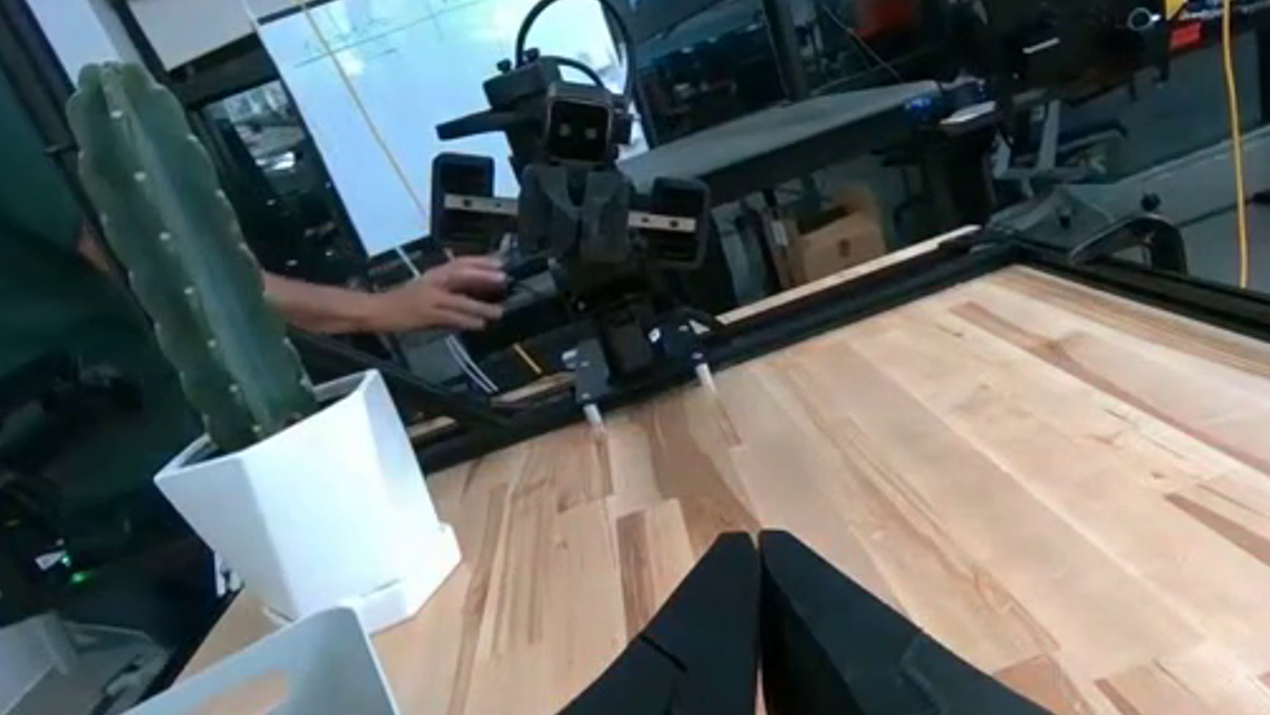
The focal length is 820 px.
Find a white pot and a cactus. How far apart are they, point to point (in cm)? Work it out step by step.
White pot: at (306, 509), depth ≈ 48.4 cm
Cactus: at (150, 178), depth ≈ 44.6 cm
Difference across the image ≈ 19.9 cm
Depth difference = 48.4 - 44.6 = 3.8 cm
Straight-line distance = √(difference across the image² + depth difference²) = √(19.9² + 3.8²) = 20.3 cm
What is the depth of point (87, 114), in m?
0.437
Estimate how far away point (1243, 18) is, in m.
2.397
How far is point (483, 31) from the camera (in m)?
3.178
